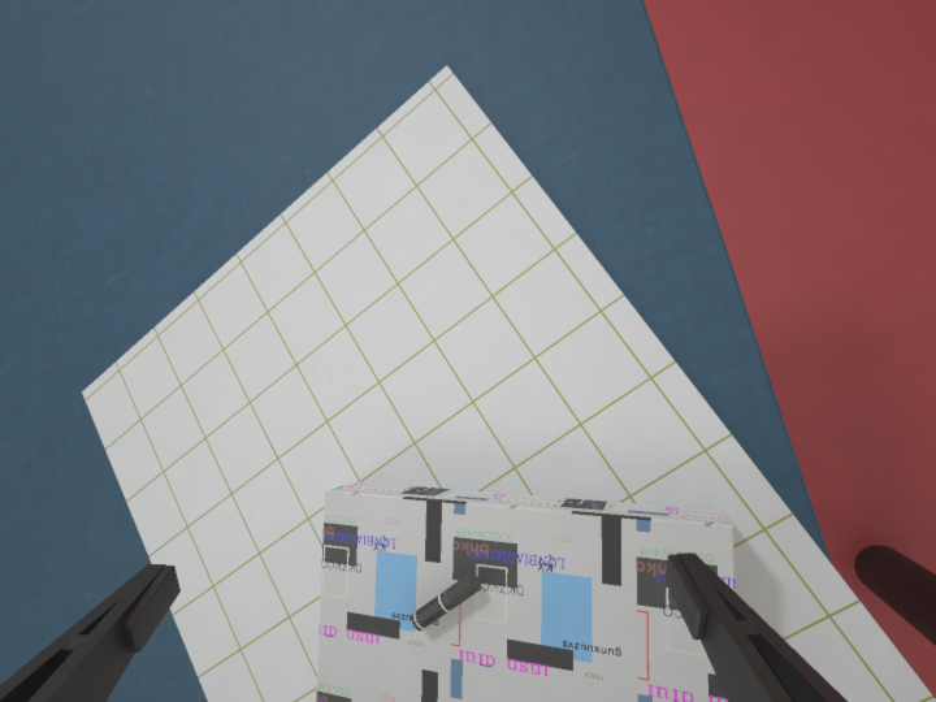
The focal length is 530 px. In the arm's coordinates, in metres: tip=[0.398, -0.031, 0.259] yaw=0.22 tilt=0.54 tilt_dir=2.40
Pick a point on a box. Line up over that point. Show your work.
Box: at (532, 606)
Going straight down, the gripper lands at: (570, 461)
Offset right in the image: about -0.018 m
Offset up in the image: about -0.073 m
Image right, in the arm's axes = (cos(yaw), sin(yaw)) = (cos(0.22), sin(0.22)) = (0.976, 0.218)
Image up, in the arm's axes = (-sin(yaw), cos(yaw)) = (-0.218, 0.976)
Move = offset right * image right + offset up * image up = -0.018 * (0.976, 0.218) + (-0.073) * (-0.218, 0.976) = (-0.002, -0.075) m
New position = tip + move = (0.398, -0.031) + (-0.002, -0.075) = (0.396, -0.106) m
Length of the move = sqrt((-0.002)^2 + (-0.075)^2) = 0.075 m
Lined up to begin with (within 0.02 m)? 0.075 >= 0.02, so no
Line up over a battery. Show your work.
Battery: at (446, 601)
Going straight down, the gripper lands at: (570, 461)
Offset right in the image: about -0.064 m
Offset up in the image: about -0.071 m
Image right, in the arm's axes = (cos(yaw), sin(yaw)) = (cos(0.22), sin(0.22)) = (0.976, 0.218)
Image up, in the arm's axes = (-sin(yaw), cos(yaw)) = (-0.218, 0.976)
Move = offset right * image right + offset up * image up = -0.064 * (0.976, 0.218) + (-0.071) * (-0.218, 0.976) = (-0.047, -0.083) m
New position = tip + move = (0.398, -0.031) + (-0.047, -0.083) = (0.351, -0.114) m
Length of the move = sqrt((-0.047)^2 + (-0.083)^2) = 0.095 m
Lined up to begin with (within 0.02 m)? 0.095 >= 0.02, so no
